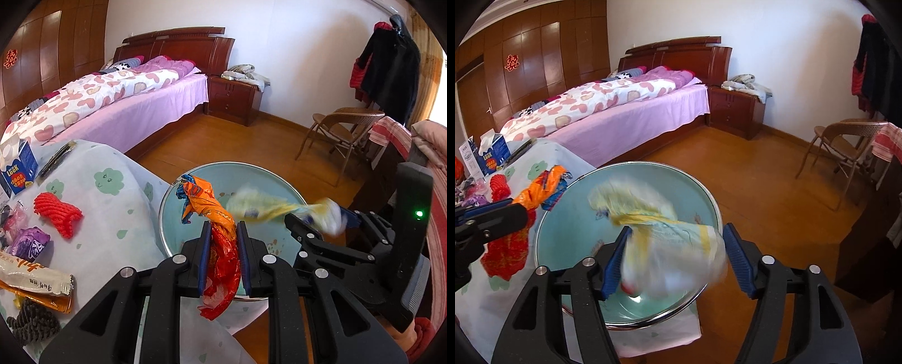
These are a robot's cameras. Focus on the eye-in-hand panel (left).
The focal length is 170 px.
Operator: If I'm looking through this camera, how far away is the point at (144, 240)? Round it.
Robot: I'd say 16 centimeters.
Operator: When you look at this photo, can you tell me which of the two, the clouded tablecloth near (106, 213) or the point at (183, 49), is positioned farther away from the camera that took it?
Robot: The point at (183, 49) is more distant.
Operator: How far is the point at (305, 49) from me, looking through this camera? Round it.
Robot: Looks like 129 centimeters.
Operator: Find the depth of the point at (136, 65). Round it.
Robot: 164 centimeters or so.
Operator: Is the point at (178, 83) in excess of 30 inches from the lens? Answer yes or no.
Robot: yes
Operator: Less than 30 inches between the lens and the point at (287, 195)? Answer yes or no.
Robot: yes
